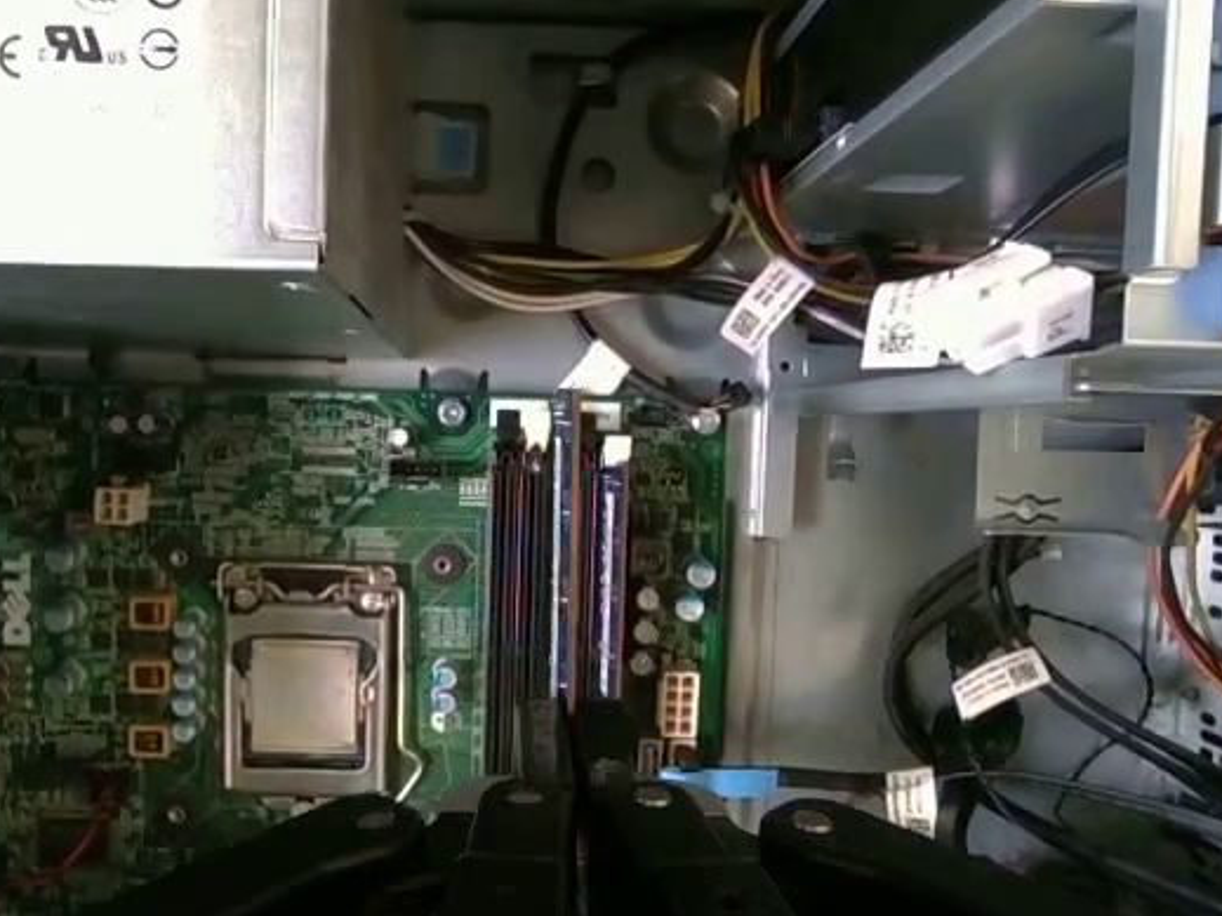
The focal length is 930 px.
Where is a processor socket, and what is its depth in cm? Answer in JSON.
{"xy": [311, 629], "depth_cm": 26.2}
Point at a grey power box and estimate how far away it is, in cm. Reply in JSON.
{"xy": [64, 107], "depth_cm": 11.8}
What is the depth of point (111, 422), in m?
0.25
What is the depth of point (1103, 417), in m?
0.22
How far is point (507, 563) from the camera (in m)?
0.26
